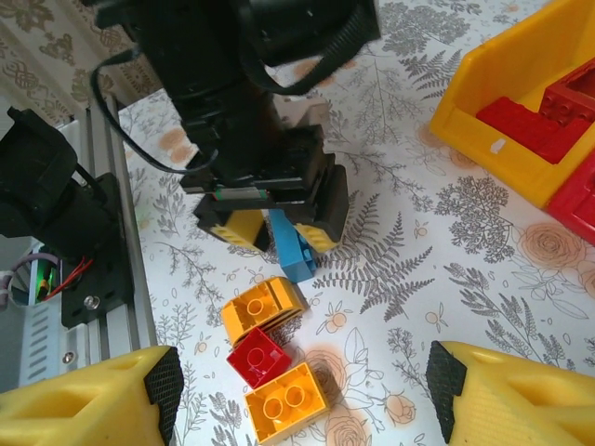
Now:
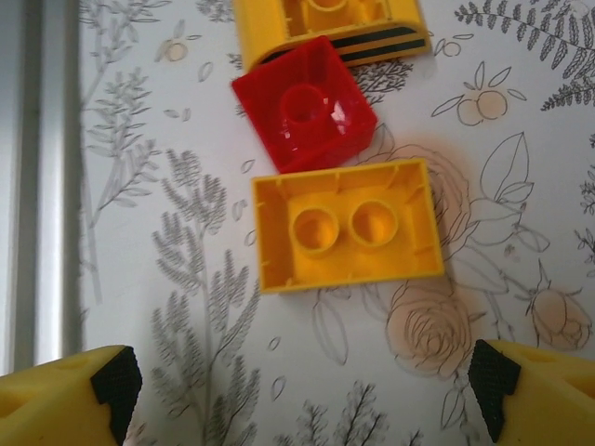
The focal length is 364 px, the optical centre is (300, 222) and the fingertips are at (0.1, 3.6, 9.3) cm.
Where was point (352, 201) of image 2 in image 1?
[284, 390]
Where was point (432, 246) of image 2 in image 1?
[319, 396]
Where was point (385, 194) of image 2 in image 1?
[297, 381]
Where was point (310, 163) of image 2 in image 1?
[264, 380]
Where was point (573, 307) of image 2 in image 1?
[403, 399]
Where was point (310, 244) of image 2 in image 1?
[277, 415]
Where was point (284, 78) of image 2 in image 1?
[246, 348]
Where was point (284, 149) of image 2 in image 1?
[253, 377]
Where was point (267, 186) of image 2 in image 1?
[251, 396]
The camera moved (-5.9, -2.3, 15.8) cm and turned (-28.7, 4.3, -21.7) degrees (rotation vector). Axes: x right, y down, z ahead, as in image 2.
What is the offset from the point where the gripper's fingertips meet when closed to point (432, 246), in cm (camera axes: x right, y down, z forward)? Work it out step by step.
In image 1: (319, 396)
Lens distortion: small
Without the rotation = (319, 396) rotated by (28.7, -4.3, 21.7) degrees = (264, 196)
Shift in x = 264 - 432 = -168 px
Pixels from centre = 264 - 300 = -36 px
Depth = (focal length * move right - pixels from centre * move ahead) / shift = (364 * (-5.9) - (-36) * 15.8) / (-168) = (-2147.6 - (-568.8)) / (-168) = -1578.8 / (-168) = 9.4 cm
Right of the camera = (x - centre x) * depth / focal length = (432 - 300) * 9.4 / 364 = 3.4 cm
Down from the camera = (y - centre y) * depth / focal length = (246 - 222) * 9.4 / 364 = 0.6 cm
From the fingertips = (right, down, depth) - fingertips = (3.4, 0.6, 9.4) - (0.1, 3.6, 9.3) = (3.3, -3.0, 0.1) cm
If I closed now, would that point be between the fingertips? no
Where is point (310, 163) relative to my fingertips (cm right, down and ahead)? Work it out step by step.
In image 1: (264, 380)
Lens distortion: small
Without the rotation = (264, 380) rotated by (28.7, -4.3, 21.7) degrees = (220, 166)
Shift in x = 220 - 310 = -90 px
Pixels from centre = 220 - 300 = -80 px
Depth = (focal length * move right - pixels from centre * move ahead) / shift = (364 * (-5.9) - (-80) * 15.8) / (-90) = (-2147.6 - (-1264)) / (-90) = -883.6 / (-90) = 9.8 cm
Right of the camera = (x - centre x) * depth / focal length = (310 - 300) * 9.8 / 364 = 0.3 cm
Down from the camera = (y - centre y) * depth / focal length = (163 - 222) * 9.8 / 364 = -1.6 cm
From the fingertips = (right, down, depth) - fingertips = (0.3, -1.6, 9.8) - (0.1, 3.6, 9.3) = (0.2, -5.2, 0.5) cm
If I closed now, would that point be between the fingertips? no
